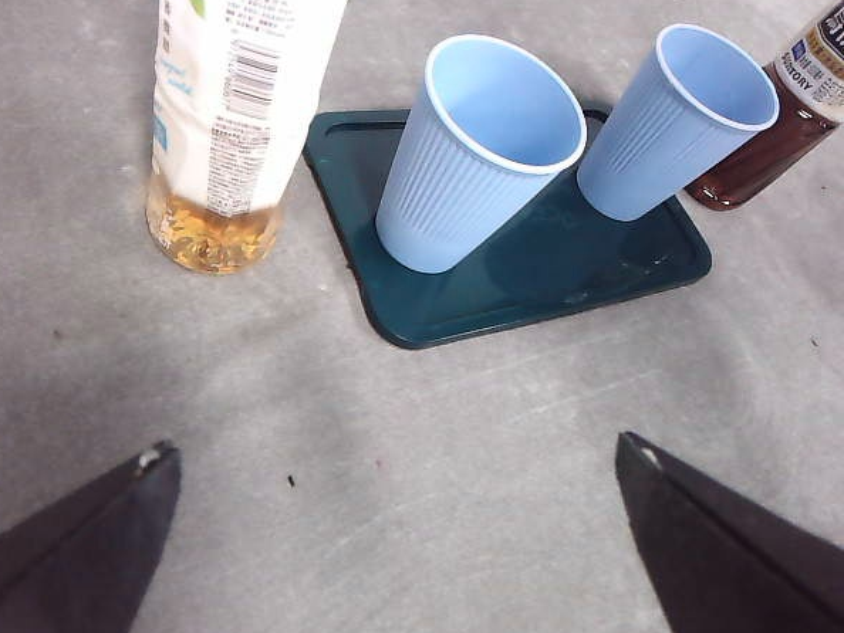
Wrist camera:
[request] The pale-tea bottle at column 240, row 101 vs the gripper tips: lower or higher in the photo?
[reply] In the photo, the pale-tea bottle at column 240, row 101 appears higher than the gripper tips.
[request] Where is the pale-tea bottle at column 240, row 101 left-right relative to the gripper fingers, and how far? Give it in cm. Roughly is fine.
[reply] Just about 6 centimetres left.
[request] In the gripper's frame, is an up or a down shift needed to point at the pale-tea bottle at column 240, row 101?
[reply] Shift up.
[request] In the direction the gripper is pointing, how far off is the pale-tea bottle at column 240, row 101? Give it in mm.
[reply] Something like 135 millimetres.
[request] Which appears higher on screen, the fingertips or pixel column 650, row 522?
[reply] The fingertips are higher in the 2D image.
